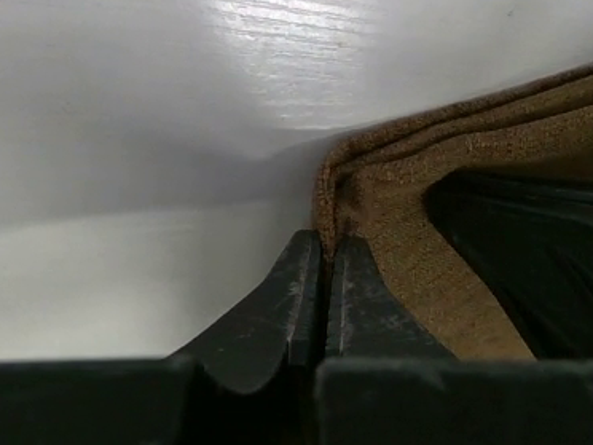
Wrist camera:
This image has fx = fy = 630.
Q: What is the distance between the camera and pixel (11,118) in cm? No need to be exact. Leave out the unit.
A: 12
Q: What is the distance between the camera and pixel (289,353) in cm? No need to be exact. Leave out the unit.
A: 8
Q: What is the distance between the camera and pixel (313,48) in cm? No need to be exact. Leave out the unit.
A: 13
Q: What is the distance between the camera and pixel (239,217) in cm? No need to be exact. Leave out the unit.
A: 16
Q: What is the distance between the camera and pixel (432,305) in cm? No need to be exact. Leave out the unit.
A: 20
Q: What is the distance between the camera and pixel (176,241) in cm? No need to be exact. Leave out the unit.
A: 16
Q: How far away from the viewer does pixel (294,244) sit in cm? No need to be exact. Leave out the unit.
A: 13
